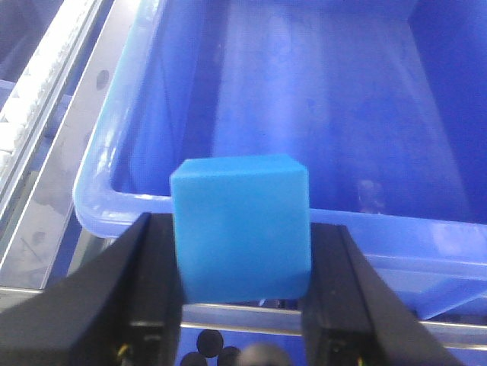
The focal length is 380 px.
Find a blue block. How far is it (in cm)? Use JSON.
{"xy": [242, 224], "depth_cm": 9.5}
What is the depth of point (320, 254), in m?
0.102
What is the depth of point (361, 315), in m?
0.079
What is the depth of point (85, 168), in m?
0.186
